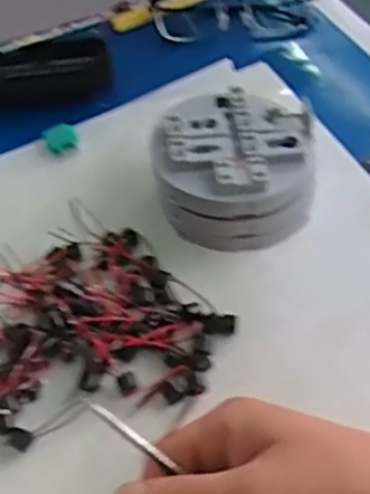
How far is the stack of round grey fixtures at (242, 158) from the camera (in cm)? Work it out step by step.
Edge pixels: (151, 163), (315, 163)
Actual size ≈ 10.8 cm
Size in the image = 315 - 151 = 164 px
Focal length ≈ 710 px
Depth = focal length · actual size / size in the image = 710 · 10.8 / 164 = 46.8 cm
